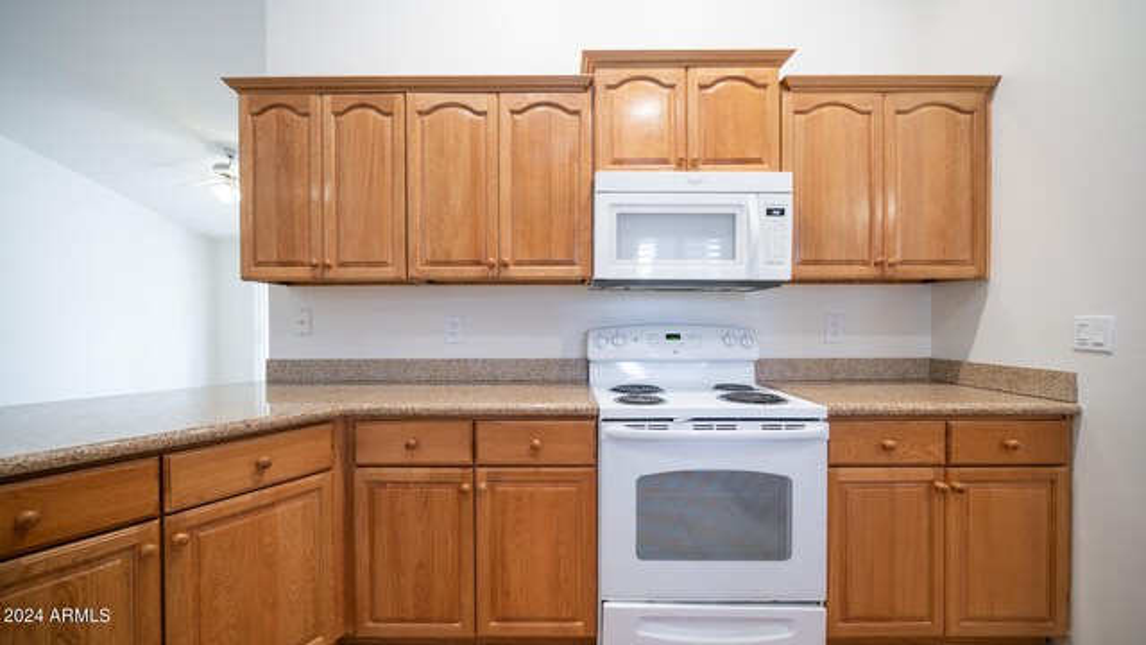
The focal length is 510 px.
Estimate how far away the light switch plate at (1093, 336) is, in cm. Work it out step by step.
Edges: (1073, 334), (1114, 334)
Physical size: about 12.7 cm
Size in pixels = 1114 - 1073 = 41 px
Distance = focal length * physical size / size in pixels = 510 * 12.7 / 41 = 158.0 cm
